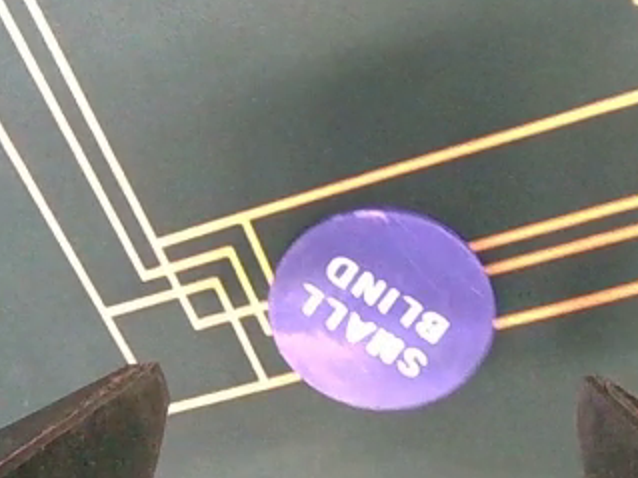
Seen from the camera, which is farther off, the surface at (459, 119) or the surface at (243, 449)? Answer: I think the surface at (243, 449).
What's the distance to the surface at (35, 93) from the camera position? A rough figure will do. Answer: I'd estimate 16 cm.
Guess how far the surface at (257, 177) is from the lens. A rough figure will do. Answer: About 16 cm.
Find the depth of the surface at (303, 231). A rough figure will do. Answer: That's 16 cm.
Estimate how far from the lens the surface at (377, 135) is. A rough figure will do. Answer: I'd estimate 15 cm.
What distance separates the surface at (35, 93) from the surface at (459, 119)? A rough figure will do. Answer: Roughly 8 cm.
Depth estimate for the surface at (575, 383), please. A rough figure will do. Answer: 17 cm.
